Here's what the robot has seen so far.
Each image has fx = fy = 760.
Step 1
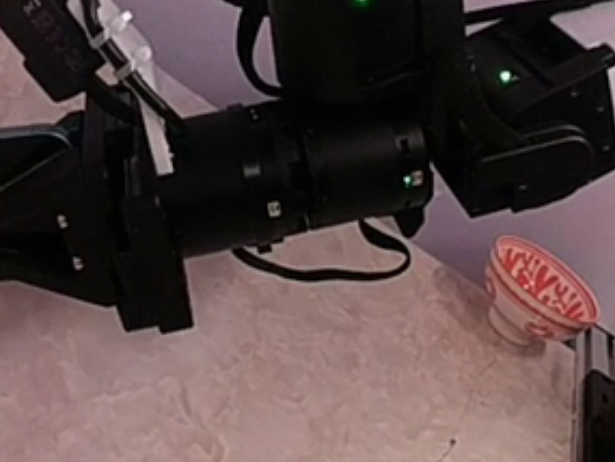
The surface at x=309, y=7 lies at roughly 256mm from the camera.
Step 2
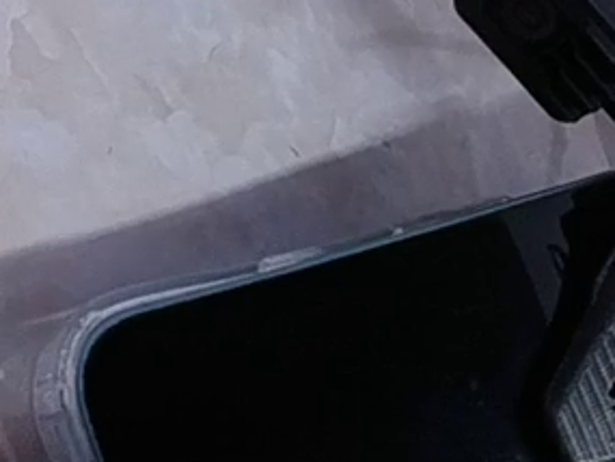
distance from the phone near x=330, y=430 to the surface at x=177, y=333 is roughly 29mm
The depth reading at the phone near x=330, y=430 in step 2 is 119mm.
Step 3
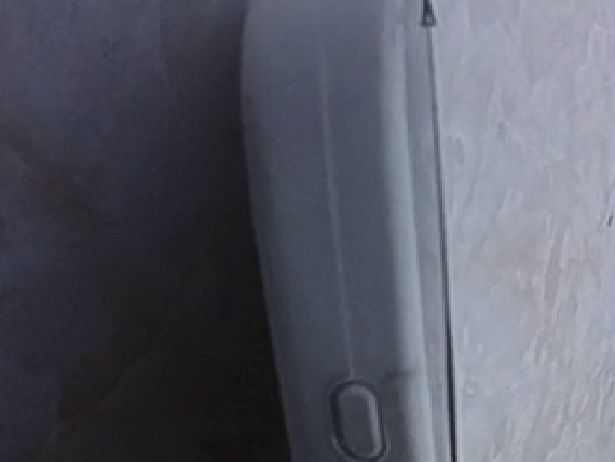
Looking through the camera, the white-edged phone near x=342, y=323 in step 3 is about 60mm away.
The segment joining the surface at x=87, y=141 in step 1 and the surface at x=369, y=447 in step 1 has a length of 258mm.
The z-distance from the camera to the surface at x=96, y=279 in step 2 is 136mm.
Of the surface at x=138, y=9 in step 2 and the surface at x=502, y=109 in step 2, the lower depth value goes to the surface at x=138, y=9 in step 2.
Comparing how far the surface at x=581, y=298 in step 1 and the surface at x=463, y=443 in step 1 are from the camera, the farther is the surface at x=581, y=298 in step 1.
